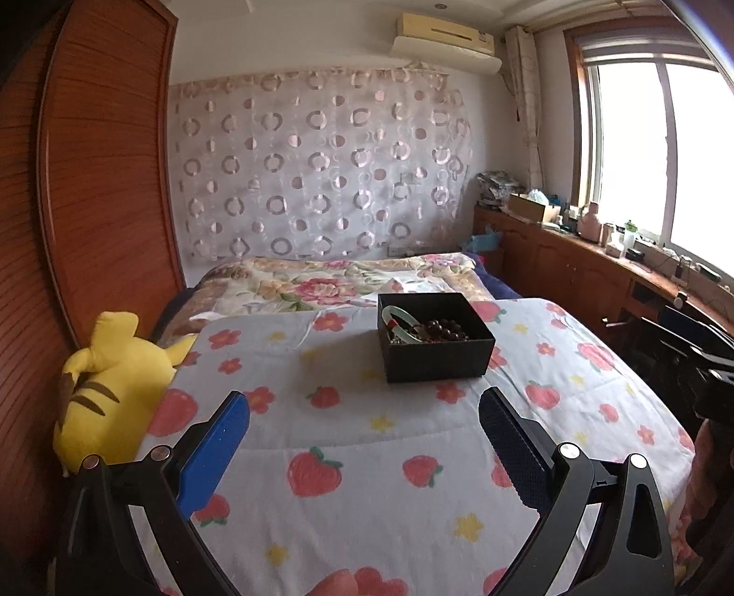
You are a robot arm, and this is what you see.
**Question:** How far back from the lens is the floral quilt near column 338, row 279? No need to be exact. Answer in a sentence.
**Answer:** From the viewpoint of this photo, the floral quilt near column 338, row 279 is 133 cm away.

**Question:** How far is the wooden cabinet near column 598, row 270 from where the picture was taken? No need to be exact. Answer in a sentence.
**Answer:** The range from the camera to the wooden cabinet near column 598, row 270 is 111 cm.

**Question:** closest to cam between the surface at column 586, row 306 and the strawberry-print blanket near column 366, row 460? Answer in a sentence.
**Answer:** Out of the surface at column 586, row 306 and the strawberry-print blanket near column 366, row 460, closest to the camera is the strawberry-print blanket near column 366, row 460.

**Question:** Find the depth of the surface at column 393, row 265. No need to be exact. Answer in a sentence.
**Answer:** The estimated depth of the surface at column 393, row 265 from the camera is 146 cm.

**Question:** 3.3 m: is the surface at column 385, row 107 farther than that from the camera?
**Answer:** No.

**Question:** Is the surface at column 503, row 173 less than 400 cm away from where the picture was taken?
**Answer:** Yes.

